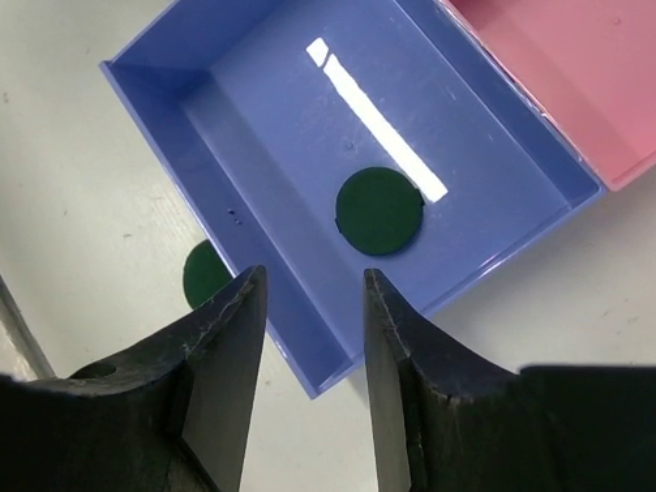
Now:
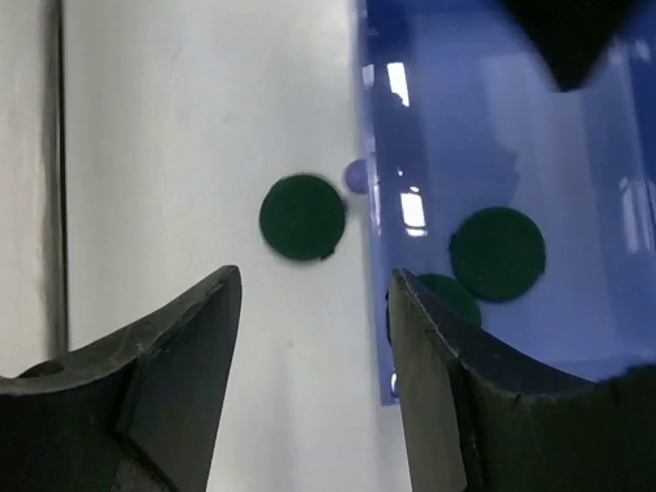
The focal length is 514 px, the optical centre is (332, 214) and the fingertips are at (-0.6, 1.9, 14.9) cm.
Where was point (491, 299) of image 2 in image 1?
[393, 252]
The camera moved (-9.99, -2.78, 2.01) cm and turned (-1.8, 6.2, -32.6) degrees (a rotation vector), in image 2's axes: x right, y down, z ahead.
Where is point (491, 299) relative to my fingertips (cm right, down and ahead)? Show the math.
Same point in image 1: (393, 252)
Lens distortion: small
Corrected for the turn = (393, 252) rotated by (1.8, -6.2, 32.6) degrees = (315, 248)
Parallax in x = 315 − 491 = -176 px
Pixels from centre = 315 − 332 = -17 px
Depth = (focal length × move right − pixels from centre × move ahead) / parallax = (514 × (-9.99) − (-17) × 2.01) / (-176) = (-5134.86 − (-34.17)) / (-176) = -5100.69 / (-176) = 29.0 cm
Right of the camera = (x − centre x) × depth / focal length = (491 − 332) × 29.0 / 514 = 9.0 cm
Down from the camera = (y − centre y) × depth / focal length = (299 − 214) × 29.0 / 514 = 4.8 cm
From the fingertips = (right, down, depth) − fingertips = (9.0, 4.8, 29.0) − (-0.6, 1.9, 14.9) = (9.6, 2.9, 14.1) cm
Would closing now pinch that exact spot? no
